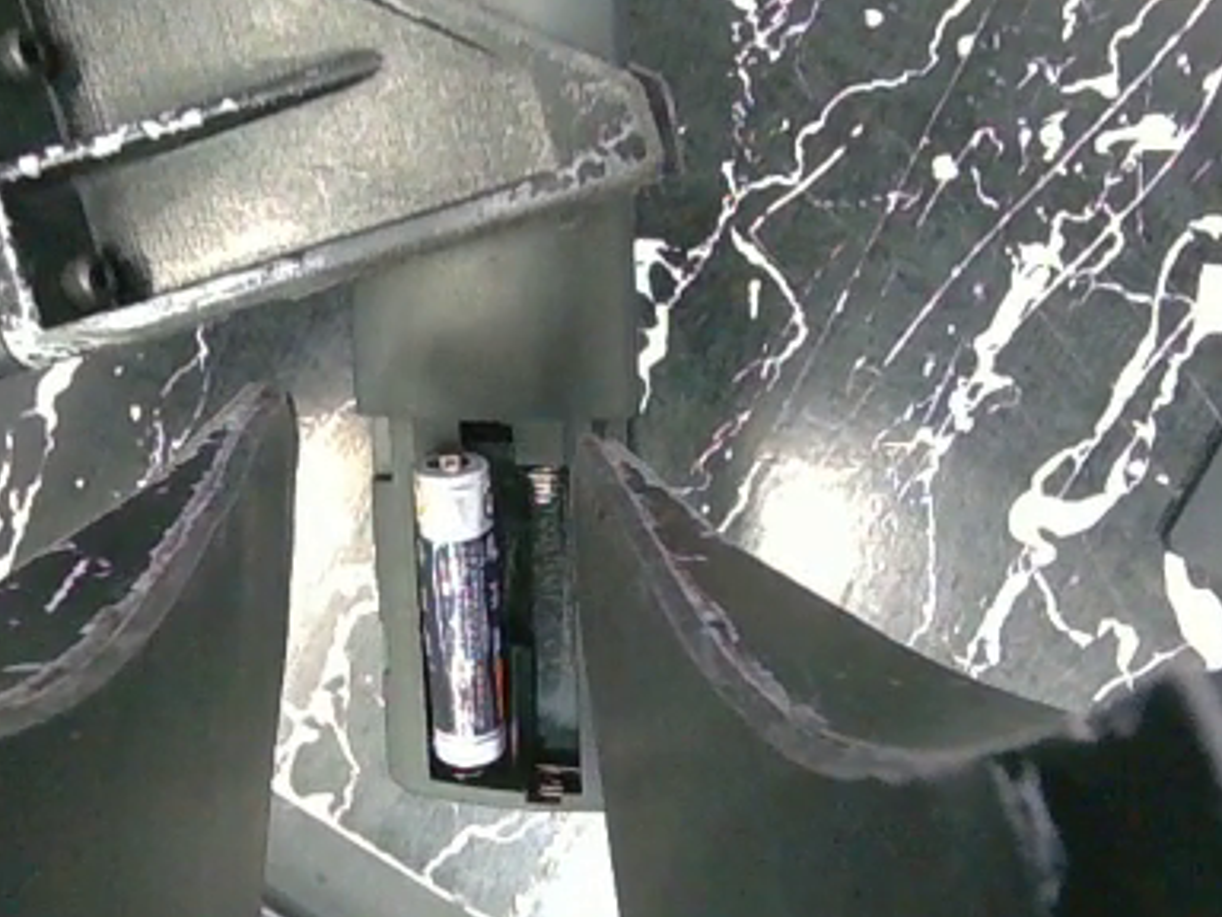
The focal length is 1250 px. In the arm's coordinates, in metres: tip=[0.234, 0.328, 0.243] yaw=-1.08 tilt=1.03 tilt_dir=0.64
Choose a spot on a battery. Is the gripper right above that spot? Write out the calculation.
Battery: pixel (450, 491)
Where the gripper would land: (449, 479)
Error right in the picture ≈ 0.000 m
Error up in the picture ≈ -0.001 m
Picture right, in the arm's axes = (cos(yaw), sin(yaw)) = (cos(-1.08), sin(-1.08)) = (0.471, -0.882)
Picture up, in the arm's axes = (-sin(yaw), cos(yaw)) = (0.882, 0.471)
Move = error right × picture right + error up × picture up = 0.000 × (0.471, -0.882) + (-0.001) × (0.882, 0.471) = (-0.001, 0.000) m
Goal = tip + move = (0.234, 0.328) + (-0.001, 0.000) = (0.233, 0.328) m
Length of the move = √((-0.001)² + 0.000²) = 0.001 m
Lined up (within 0.02 m)? 0.001 < 0.02, so yes
